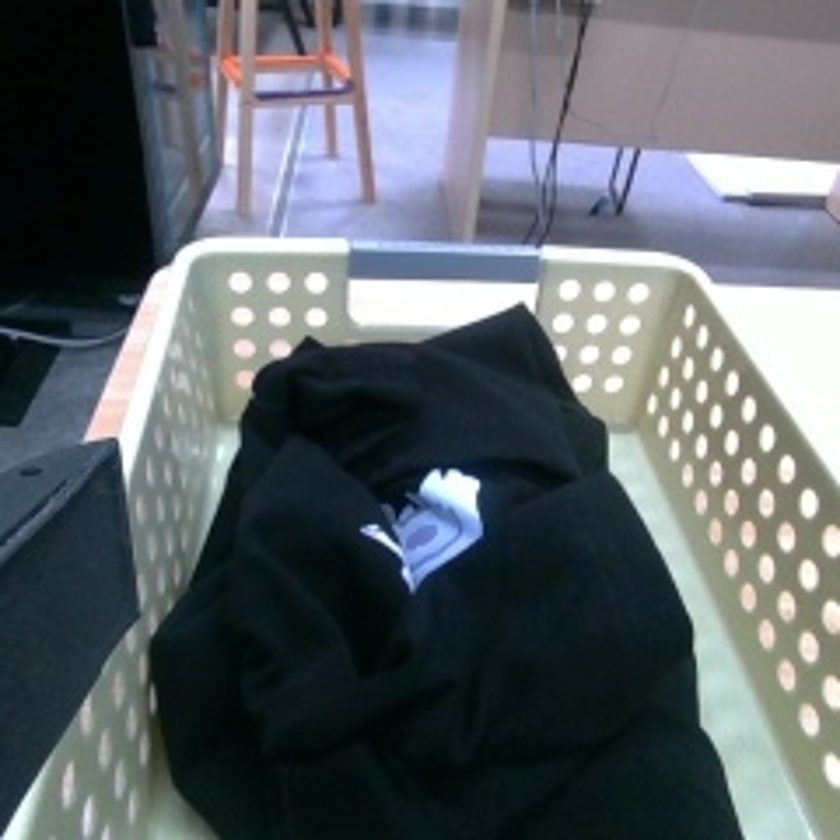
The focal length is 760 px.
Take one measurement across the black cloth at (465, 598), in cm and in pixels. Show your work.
True size ≈ 13.9 cm
Edges: (152, 651), (662, 565)
Size in the image = √((662 - 152)² + (651 - 565)²) = 517 px
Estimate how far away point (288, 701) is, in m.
0.187
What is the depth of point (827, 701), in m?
0.221
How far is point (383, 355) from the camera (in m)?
0.264
